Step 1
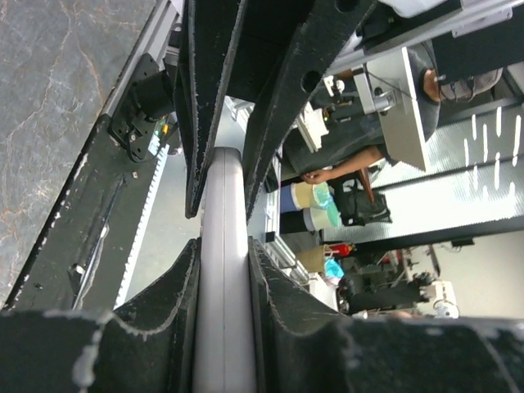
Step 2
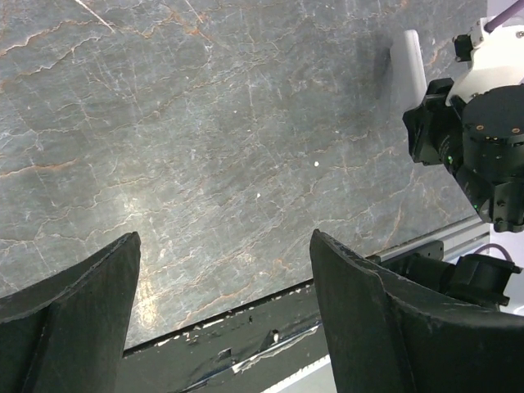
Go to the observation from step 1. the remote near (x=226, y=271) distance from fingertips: 0.040m.
